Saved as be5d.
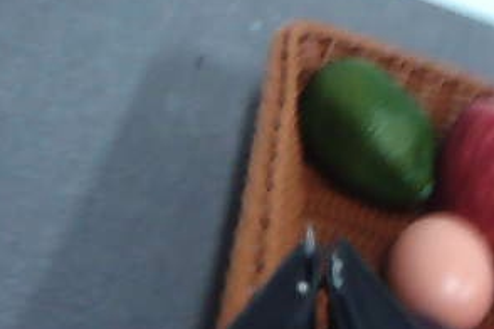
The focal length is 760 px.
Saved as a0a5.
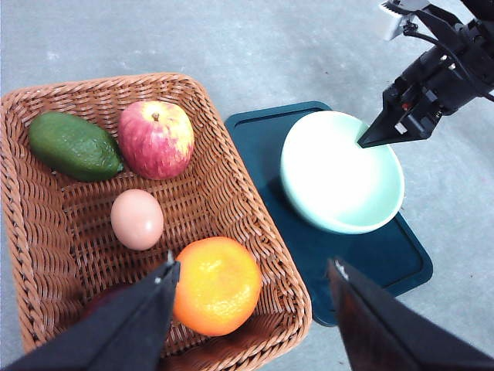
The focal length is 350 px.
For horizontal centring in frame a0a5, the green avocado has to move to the right.
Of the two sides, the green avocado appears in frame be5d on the right.
